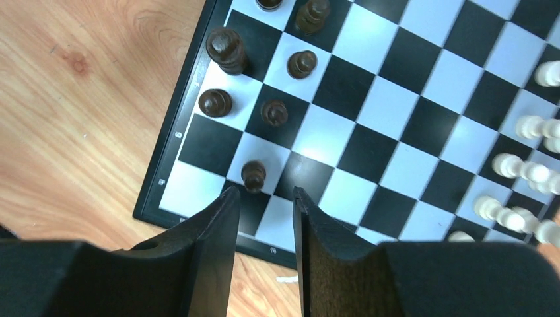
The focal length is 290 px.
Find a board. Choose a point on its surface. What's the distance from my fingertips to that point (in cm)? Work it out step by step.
Where the fingertips would meet: at (265, 194), depth ≈ 14.9 cm
Board: at (413, 98), depth ≈ 18.0 cm
Forward = object depth - fingertip depth = 18.0 - 14.9 = 3.1 cm
Right of the fingertips ≈ 9.2 cm
Down from the fingertips ≈ -5.7 cm
Distance = √(forward² + right² + down²) = √(3.1² + 9.2² + (-5.7)²) = 11.3 cm
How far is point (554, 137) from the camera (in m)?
0.171
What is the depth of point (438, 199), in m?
0.196
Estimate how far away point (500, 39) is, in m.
0.178
